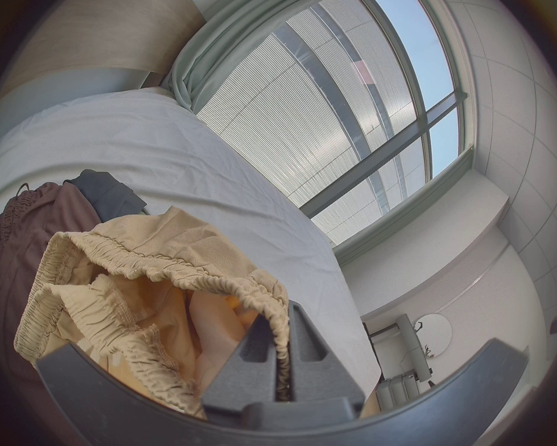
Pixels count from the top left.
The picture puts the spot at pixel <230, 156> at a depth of 84 centimetres.
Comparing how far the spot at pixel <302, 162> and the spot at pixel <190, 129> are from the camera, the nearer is the spot at pixel <190, 129>.
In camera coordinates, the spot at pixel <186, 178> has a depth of 43 centimetres.
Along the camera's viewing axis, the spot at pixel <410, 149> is 121 centimetres out.
